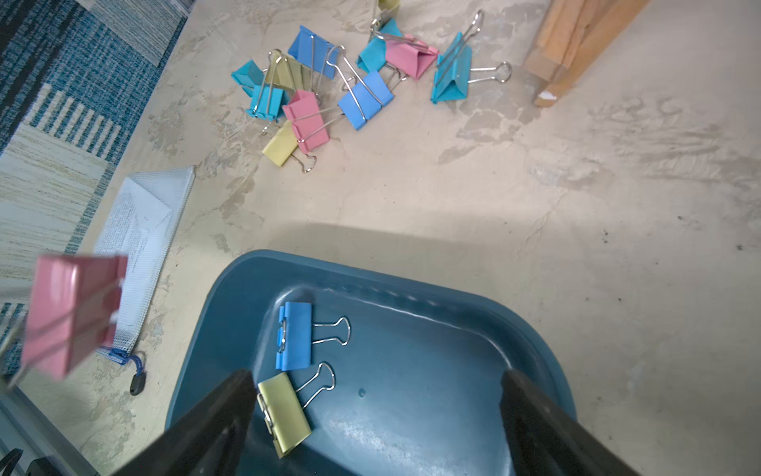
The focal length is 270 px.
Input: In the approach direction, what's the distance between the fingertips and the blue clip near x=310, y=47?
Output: roughly 0.293 m
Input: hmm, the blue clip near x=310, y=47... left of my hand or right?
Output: left
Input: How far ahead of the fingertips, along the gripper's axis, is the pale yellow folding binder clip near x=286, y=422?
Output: roughly 0.062 m
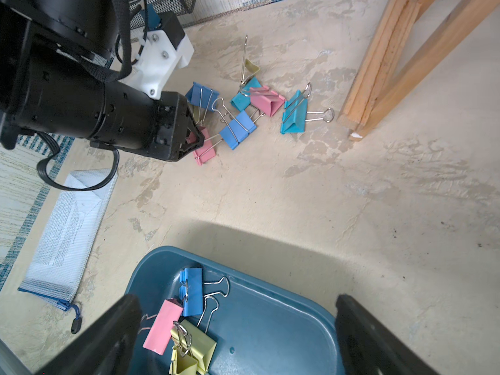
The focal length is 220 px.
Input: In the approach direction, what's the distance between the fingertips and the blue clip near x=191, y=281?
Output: roughly 0.133 m
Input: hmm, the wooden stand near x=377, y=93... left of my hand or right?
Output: right
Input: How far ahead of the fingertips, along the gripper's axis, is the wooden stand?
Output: roughly 0.192 m
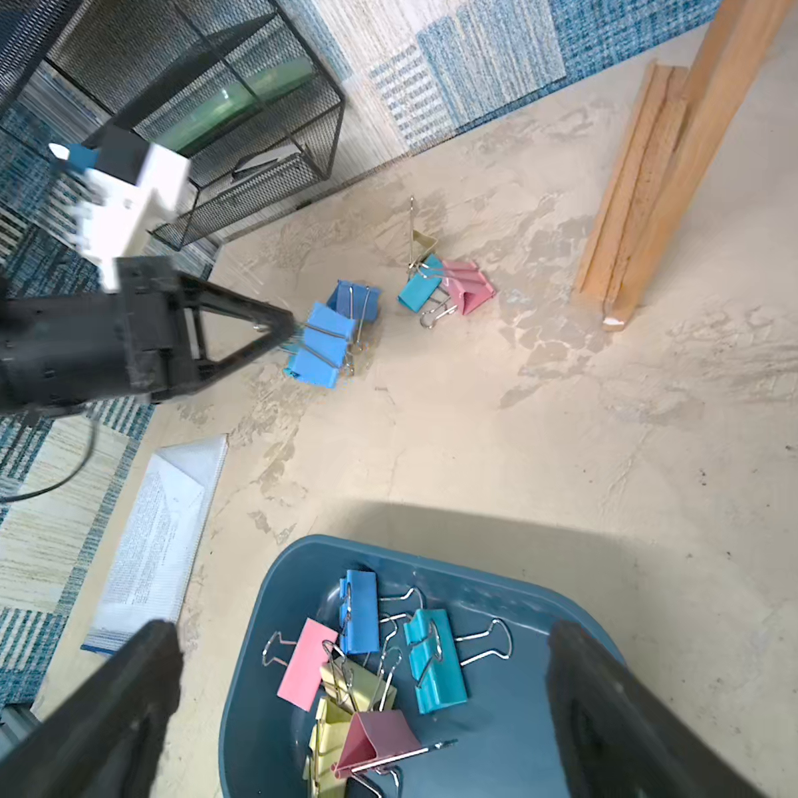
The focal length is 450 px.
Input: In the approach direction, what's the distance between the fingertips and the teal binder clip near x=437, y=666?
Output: roughly 0.120 m
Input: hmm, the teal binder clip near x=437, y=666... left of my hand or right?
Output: right
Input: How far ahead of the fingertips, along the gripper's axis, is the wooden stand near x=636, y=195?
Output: roughly 0.269 m
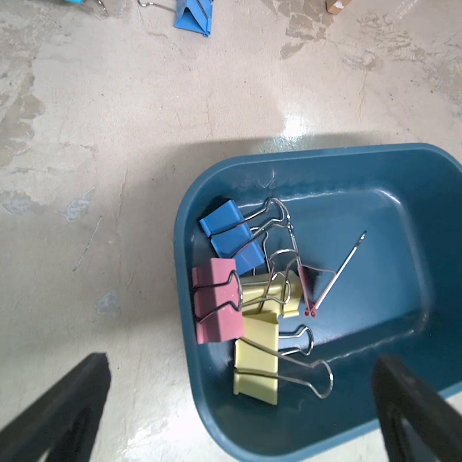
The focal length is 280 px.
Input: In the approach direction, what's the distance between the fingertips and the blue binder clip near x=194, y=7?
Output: roughly 0.233 m
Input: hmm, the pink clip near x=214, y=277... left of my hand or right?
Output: left
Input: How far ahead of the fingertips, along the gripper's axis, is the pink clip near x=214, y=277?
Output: roughly 0.083 m
